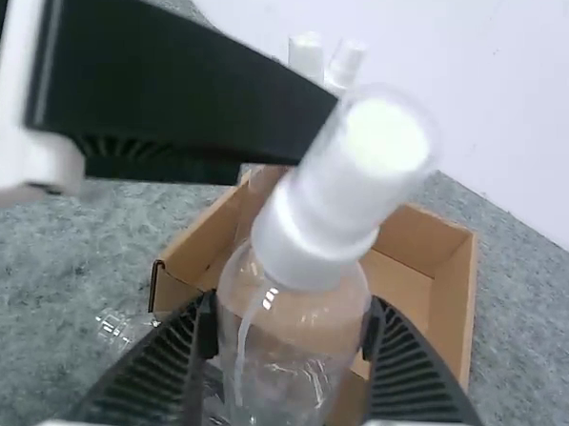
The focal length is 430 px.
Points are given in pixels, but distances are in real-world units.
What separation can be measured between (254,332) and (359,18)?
18.22 inches

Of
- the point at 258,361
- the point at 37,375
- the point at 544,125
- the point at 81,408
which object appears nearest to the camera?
the point at 81,408

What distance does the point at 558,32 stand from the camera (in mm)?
384

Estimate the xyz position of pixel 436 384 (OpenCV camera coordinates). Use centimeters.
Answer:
(3.1, 3.5, 8.9)

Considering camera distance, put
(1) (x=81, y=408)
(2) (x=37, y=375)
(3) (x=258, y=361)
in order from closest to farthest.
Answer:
(1) (x=81, y=408) → (3) (x=258, y=361) → (2) (x=37, y=375)

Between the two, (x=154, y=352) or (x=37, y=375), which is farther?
(x=37, y=375)

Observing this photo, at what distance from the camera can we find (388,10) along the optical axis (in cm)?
46.7

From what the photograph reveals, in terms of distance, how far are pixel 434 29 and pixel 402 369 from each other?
1.423 feet

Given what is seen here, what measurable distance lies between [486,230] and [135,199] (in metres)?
0.314

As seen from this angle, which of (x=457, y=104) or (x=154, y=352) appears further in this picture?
(x=457, y=104)

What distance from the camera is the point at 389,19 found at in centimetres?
46.9

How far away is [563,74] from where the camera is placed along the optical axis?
1.285 ft

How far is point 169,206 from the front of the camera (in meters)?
0.328

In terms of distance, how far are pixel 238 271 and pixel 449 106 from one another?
0.415 m

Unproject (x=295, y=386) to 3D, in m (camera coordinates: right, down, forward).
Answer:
(0.003, 0.047, 0.118)

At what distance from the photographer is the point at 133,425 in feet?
0.259

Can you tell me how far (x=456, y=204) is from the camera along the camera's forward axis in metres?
0.437

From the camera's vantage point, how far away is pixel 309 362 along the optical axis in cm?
11.2

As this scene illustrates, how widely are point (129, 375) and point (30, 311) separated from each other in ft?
0.605

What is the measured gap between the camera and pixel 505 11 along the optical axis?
403mm

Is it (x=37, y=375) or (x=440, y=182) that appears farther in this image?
(x=440, y=182)

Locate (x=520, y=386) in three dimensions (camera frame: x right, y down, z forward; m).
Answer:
(0.153, 0.112, 0.283)

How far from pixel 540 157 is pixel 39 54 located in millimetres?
461
